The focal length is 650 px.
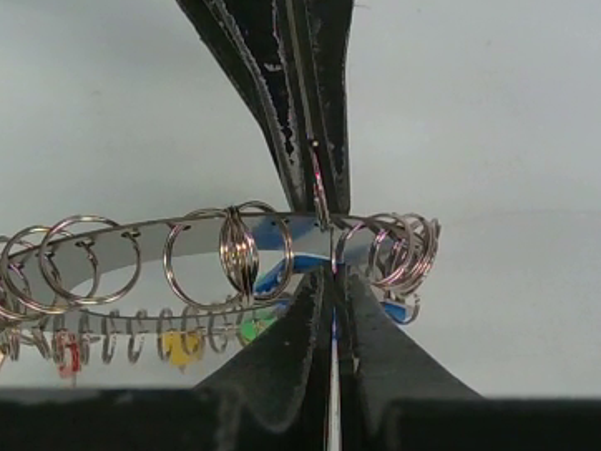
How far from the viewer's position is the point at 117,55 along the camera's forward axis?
1.478 feet

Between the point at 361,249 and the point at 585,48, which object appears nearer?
the point at 361,249

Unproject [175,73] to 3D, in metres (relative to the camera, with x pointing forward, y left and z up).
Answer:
(0.464, 0.089, 0.108)

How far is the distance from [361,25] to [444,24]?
0.10 meters

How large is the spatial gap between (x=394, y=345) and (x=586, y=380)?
20.09 inches

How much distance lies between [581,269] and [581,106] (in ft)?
0.59

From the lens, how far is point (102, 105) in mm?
435

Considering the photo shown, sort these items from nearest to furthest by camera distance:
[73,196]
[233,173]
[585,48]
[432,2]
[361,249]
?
[361,249]
[73,196]
[233,173]
[432,2]
[585,48]

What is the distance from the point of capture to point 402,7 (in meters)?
0.58

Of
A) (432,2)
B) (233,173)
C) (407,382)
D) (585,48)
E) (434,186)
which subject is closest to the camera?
(407,382)

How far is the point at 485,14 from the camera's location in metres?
0.63

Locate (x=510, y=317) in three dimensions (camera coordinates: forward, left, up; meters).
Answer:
(0.524, -0.172, -0.075)

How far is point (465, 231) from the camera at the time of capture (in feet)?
1.75

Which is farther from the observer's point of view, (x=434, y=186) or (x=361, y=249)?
(x=434, y=186)

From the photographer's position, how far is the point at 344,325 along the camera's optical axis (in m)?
0.11

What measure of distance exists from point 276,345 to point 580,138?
0.61 metres

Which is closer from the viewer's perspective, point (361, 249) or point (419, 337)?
point (361, 249)

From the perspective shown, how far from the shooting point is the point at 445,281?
1.668ft

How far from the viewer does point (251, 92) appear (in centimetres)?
16.2

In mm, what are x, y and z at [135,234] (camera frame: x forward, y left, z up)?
(168, 42, -2)

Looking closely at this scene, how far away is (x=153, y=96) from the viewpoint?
45.2 centimetres

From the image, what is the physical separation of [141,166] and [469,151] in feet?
0.93

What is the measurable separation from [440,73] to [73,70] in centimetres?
31.3
